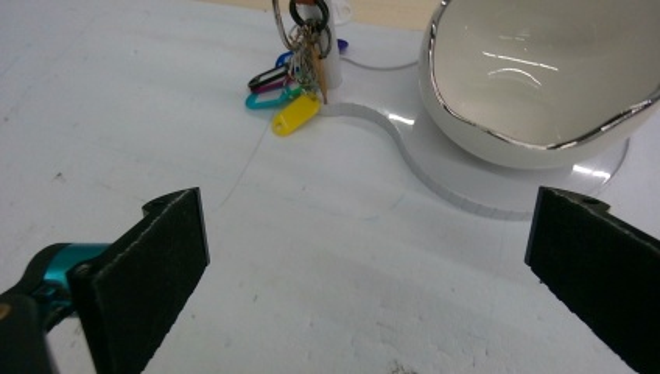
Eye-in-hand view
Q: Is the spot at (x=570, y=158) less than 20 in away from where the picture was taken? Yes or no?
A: yes
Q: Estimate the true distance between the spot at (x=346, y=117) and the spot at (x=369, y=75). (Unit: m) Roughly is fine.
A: around 0.04 m
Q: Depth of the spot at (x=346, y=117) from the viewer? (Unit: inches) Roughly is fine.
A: around 12 in
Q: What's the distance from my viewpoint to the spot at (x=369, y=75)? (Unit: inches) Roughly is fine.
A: around 12 in
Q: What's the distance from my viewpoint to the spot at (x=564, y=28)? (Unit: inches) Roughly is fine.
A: around 9 in
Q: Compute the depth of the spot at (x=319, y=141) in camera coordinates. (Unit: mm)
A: around 285 mm
